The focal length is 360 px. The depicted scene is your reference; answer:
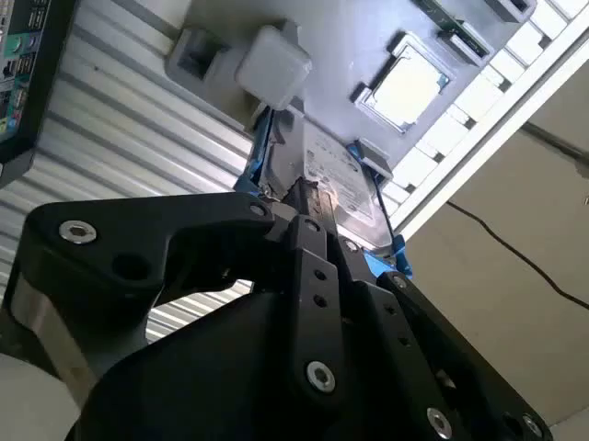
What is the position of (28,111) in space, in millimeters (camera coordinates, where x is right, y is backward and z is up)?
(-220, -298, 93)

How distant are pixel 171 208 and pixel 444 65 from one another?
0.28 meters

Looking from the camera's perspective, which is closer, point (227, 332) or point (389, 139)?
point (227, 332)

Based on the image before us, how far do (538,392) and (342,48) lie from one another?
7.932ft

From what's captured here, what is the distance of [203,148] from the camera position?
0.34 meters

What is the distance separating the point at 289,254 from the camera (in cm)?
10.0

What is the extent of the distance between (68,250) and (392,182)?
1.084 ft

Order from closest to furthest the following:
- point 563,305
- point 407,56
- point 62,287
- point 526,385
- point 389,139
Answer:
1. point 62,287
2. point 407,56
3. point 389,139
4. point 563,305
5. point 526,385

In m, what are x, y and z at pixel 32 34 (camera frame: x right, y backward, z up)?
(-0.187, -0.257, 0.135)

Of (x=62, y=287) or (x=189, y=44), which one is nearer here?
(x=62, y=287)

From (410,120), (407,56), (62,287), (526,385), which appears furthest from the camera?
(526,385)

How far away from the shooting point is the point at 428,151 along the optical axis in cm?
34.5

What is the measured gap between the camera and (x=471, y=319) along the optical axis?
5.407 ft

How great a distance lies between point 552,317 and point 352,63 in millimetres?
1846

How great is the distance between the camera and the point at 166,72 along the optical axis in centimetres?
29.7

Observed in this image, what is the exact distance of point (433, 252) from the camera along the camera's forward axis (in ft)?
4.68

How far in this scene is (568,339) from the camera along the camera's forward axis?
5.690 feet

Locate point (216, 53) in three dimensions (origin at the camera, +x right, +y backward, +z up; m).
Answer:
(-0.062, -0.284, 0.134)

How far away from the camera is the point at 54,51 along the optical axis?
282 mm

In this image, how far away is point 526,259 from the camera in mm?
1440

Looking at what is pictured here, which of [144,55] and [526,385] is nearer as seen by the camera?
[144,55]

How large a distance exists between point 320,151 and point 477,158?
0.17 meters

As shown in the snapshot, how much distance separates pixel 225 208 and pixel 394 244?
0.508 ft
